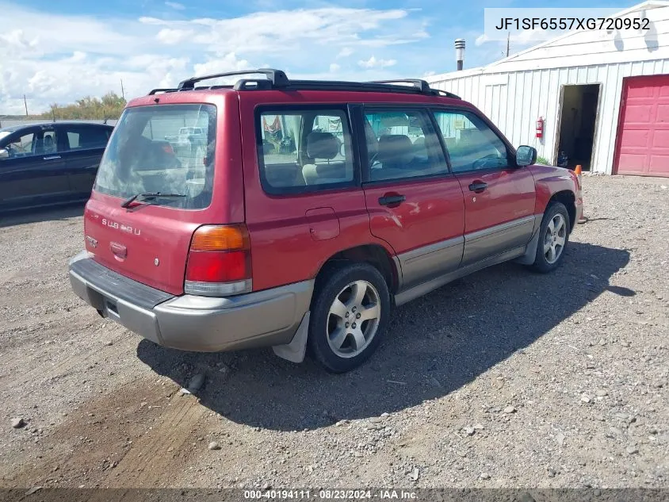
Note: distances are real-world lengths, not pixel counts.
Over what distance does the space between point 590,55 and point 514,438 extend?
12428 millimetres

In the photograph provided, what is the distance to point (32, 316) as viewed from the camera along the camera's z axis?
4647mm

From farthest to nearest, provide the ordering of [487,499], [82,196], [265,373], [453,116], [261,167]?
1. [82,196]
2. [453,116]
3. [265,373]
4. [261,167]
5. [487,499]

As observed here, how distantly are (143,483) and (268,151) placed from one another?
191cm

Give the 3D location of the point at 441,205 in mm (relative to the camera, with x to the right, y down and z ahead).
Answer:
(837, -352, 3954)

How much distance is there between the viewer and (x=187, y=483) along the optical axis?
260cm

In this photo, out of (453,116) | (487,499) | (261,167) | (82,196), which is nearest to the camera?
(487,499)

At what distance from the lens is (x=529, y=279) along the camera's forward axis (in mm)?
5319

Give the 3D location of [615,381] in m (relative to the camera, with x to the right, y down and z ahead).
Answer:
(1.86, 0.87, 3.36)

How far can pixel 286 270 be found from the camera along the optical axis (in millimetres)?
3004

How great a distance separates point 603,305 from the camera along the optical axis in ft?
15.1

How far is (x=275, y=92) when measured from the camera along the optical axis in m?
3.13

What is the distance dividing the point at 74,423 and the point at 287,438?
132 centimetres

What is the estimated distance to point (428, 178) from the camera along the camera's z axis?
3939mm

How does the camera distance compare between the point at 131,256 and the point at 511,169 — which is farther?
the point at 511,169

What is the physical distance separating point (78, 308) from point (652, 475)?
4.65 m

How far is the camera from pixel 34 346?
13.4 ft

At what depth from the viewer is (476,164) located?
4.46 meters

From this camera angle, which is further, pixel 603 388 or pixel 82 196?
pixel 82 196

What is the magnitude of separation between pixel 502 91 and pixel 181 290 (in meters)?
13.6

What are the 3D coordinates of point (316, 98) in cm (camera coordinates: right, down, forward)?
(-12, -100, 334)

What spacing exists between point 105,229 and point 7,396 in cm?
128

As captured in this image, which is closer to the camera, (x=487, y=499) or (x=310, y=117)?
(x=487, y=499)
